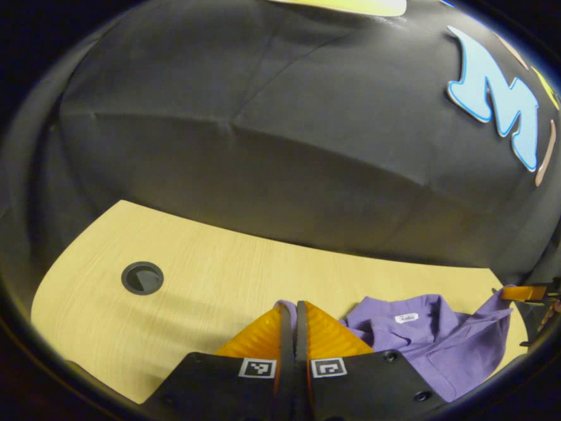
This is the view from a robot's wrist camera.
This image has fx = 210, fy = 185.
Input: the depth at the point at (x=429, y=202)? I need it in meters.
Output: about 0.333 meters
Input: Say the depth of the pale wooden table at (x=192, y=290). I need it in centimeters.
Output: about 24.4 centimeters
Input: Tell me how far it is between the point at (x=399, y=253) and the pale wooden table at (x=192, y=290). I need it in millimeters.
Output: about 468 millimeters
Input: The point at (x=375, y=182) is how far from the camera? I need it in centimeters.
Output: about 33.4 centimeters
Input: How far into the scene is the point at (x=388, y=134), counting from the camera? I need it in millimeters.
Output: about 285 millimeters
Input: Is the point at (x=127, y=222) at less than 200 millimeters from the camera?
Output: no
